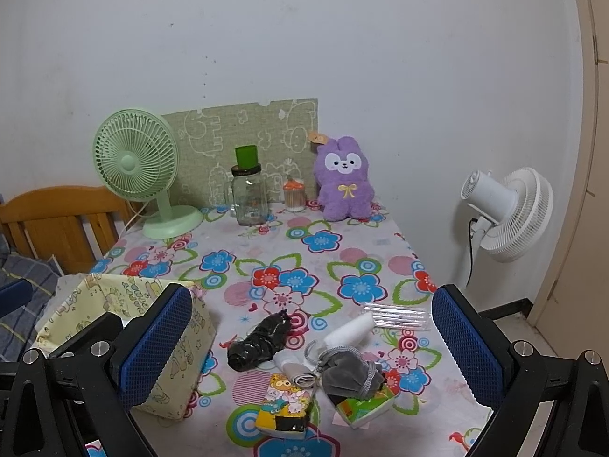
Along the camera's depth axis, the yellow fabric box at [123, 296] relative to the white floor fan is closer.
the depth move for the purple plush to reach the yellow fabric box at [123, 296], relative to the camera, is closer
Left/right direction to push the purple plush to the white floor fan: right.
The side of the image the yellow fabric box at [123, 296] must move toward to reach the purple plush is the right.
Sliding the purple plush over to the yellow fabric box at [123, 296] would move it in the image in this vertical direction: down.
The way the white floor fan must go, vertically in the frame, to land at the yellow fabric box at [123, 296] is down.
